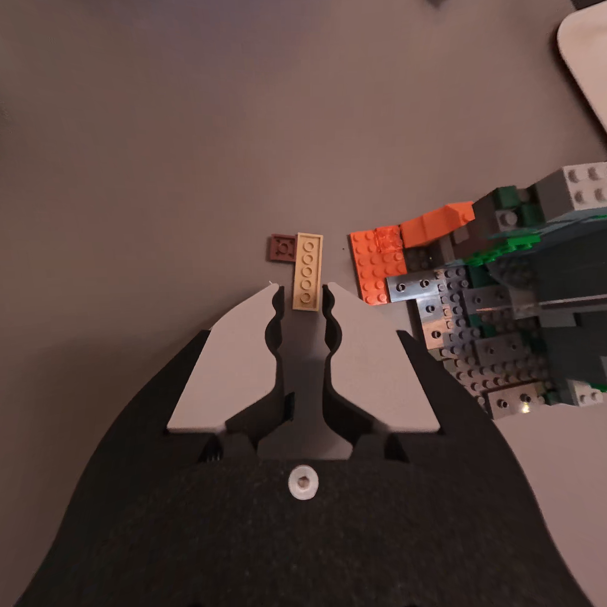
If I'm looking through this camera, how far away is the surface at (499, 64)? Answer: 19.3 cm.
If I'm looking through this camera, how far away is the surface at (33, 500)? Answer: 13.0 cm.
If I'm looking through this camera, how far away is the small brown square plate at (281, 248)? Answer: 15.6 cm.
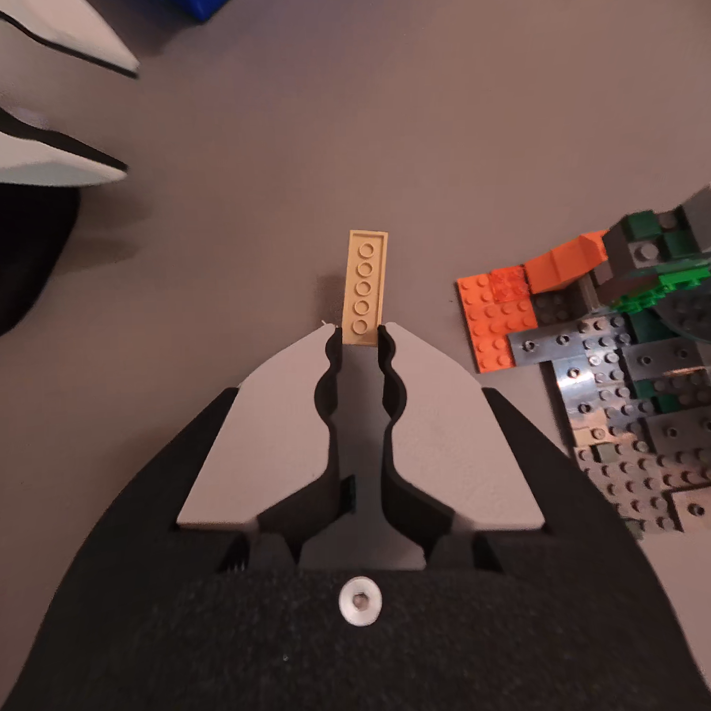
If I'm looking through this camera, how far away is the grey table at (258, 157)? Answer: 20.2 cm.
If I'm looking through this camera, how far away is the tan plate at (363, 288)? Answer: 14.4 cm.
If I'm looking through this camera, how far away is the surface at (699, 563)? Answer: 15.0 cm.
